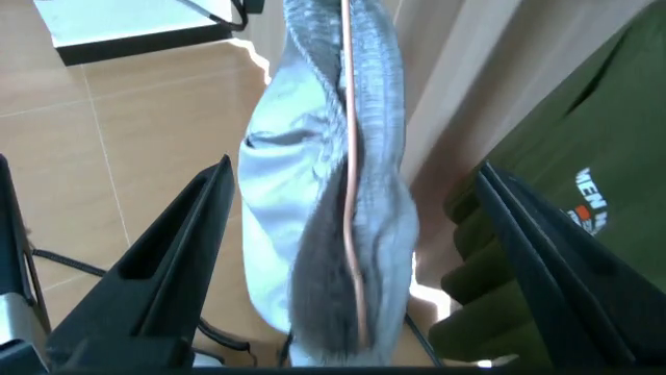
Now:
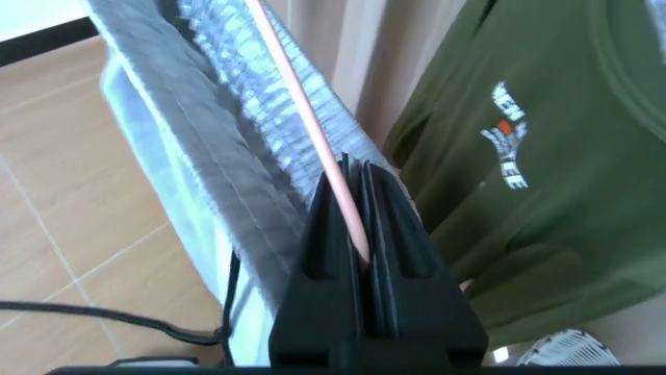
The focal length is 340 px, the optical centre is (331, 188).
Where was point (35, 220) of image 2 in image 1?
[113, 194]
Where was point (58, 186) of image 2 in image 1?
[137, 169]
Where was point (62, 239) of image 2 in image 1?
[130, 216]
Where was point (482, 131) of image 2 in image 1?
[557, 209]
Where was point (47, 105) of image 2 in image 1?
[145, 97]
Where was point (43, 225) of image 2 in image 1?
[117, 200]
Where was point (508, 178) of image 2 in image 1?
hidden
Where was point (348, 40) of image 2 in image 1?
[429, 91]
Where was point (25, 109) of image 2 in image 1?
[127, 97]
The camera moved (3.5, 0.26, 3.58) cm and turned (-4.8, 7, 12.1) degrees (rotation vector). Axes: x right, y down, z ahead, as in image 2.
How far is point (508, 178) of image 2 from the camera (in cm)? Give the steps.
Match in image 1: hidden, so can't triangulate
Depth by eye ≈ 27.2 cm
